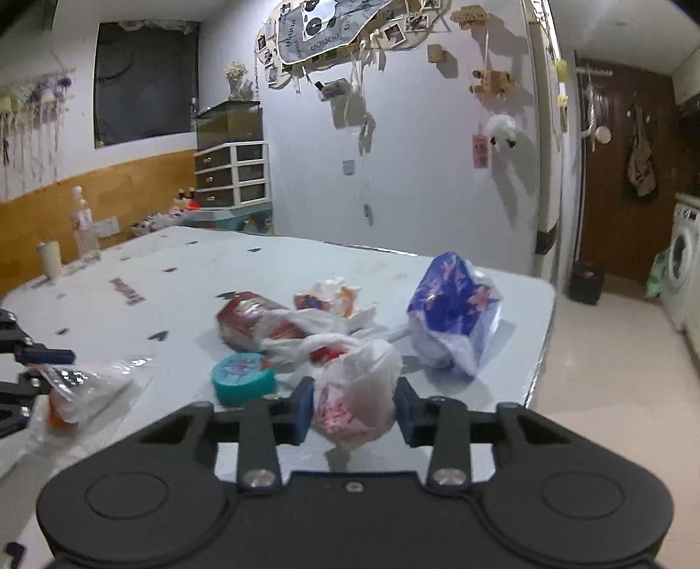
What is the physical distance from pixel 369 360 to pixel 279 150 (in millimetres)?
1432

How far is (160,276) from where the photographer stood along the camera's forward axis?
0.52 metres

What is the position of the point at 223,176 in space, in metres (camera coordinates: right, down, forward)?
(-0.592, -0.561, 1.275)

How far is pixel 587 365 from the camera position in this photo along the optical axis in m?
1.33

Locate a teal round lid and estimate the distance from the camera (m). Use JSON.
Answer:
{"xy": [243, 376], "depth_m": 0.223}

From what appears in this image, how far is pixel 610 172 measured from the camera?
194.5 centimetres

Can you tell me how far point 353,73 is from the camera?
3.139 ft

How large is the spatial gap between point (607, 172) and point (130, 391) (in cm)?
310.3

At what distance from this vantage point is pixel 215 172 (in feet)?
4.24

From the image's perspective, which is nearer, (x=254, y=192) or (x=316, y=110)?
(x=316, y=110)

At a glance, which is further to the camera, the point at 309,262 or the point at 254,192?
the point at 254,192

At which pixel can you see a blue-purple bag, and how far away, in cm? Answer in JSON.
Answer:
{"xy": [455, 315], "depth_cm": 25.8}

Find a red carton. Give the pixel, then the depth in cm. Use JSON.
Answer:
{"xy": [245, 320], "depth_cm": 28.4}

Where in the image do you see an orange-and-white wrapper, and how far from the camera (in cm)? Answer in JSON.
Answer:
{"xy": [332, 297], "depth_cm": 29.0}

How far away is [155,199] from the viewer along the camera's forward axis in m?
1.45

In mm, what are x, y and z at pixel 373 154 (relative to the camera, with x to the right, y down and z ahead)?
(56, -520, 1056)

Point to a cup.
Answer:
[50,258]

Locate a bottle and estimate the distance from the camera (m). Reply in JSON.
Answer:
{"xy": [85, 228], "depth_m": 0.643}

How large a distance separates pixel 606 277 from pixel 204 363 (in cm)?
317.6

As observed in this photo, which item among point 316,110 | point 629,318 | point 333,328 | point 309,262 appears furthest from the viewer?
point 629,318

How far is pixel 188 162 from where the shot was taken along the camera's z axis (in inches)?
61.61

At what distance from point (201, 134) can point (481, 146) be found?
126.9 cm

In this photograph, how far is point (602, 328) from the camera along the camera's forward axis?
5.295ft
